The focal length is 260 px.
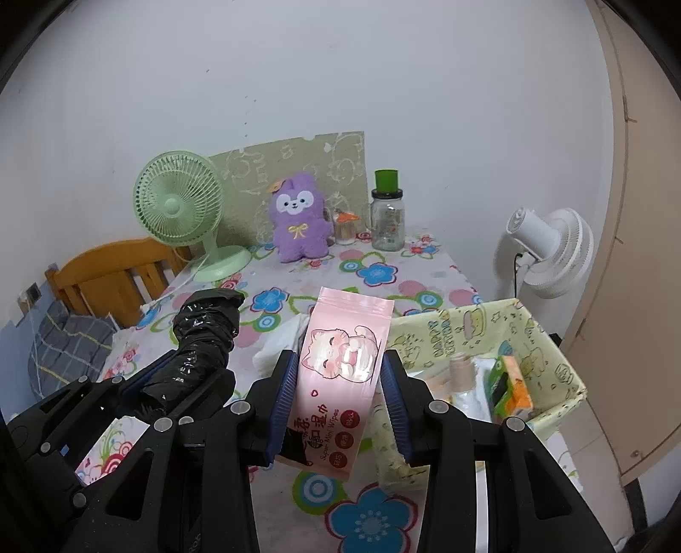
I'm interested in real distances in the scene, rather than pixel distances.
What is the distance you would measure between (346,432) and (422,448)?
0.051 m

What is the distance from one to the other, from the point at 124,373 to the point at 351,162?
69.8cm

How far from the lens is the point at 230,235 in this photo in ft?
2.341

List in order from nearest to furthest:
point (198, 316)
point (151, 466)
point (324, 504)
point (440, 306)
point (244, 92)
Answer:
point (151, 466) < point (198, 316) < point (324, 504) < point (440, 306) < point (244, 92)

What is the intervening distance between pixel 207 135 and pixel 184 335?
0.658 metres

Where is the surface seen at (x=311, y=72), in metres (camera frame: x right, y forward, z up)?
(-0.066, 0.476, 0.541)

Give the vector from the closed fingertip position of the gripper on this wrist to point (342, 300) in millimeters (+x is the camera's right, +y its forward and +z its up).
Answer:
(1, 0, 32)

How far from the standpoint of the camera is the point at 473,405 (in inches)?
8.48

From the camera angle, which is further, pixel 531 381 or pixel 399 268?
pixel 399 268

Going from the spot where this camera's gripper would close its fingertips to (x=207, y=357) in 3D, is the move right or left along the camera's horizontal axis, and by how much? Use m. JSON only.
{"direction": "left", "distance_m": 0.070}

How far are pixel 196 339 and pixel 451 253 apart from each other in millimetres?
788

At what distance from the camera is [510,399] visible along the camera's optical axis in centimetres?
20.1

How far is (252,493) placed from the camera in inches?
7.88

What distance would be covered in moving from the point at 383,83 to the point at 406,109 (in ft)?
0.297

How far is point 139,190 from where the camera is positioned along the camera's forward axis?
1.320ft

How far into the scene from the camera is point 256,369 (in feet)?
1.129

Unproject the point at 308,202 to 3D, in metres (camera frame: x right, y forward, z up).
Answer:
(-0.069, 0.588, 0.208)

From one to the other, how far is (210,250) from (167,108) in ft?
1.477

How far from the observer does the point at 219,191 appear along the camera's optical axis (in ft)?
1.529

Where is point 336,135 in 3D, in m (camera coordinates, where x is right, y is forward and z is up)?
(-0.004, 0.579, 0.394)

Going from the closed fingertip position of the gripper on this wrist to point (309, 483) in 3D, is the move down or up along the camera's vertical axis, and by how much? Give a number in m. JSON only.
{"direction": "down", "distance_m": 0.156}

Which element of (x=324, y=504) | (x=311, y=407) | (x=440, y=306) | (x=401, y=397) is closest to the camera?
(x=401, y=397)

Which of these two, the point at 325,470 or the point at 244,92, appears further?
the point at 244,92

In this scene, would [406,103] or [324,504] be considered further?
[406,103]

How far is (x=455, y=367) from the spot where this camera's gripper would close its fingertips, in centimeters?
14.8

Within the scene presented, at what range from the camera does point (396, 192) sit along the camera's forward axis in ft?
1.754

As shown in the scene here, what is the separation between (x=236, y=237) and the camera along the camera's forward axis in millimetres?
716
